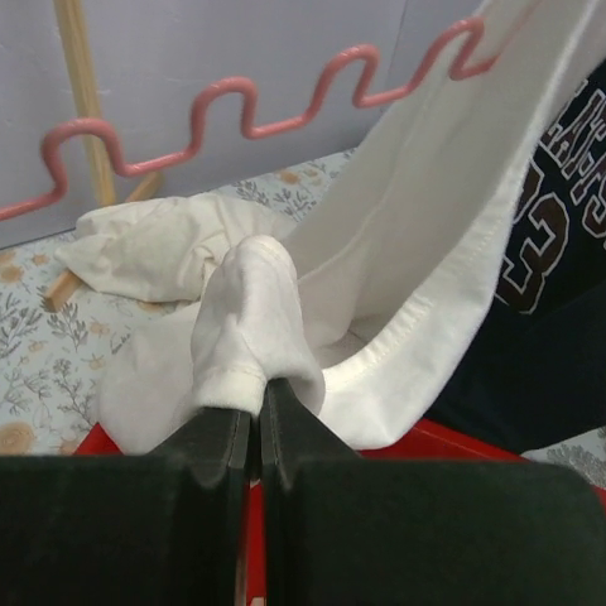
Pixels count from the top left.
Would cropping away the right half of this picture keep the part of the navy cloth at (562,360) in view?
no
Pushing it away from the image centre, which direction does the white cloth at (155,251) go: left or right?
left
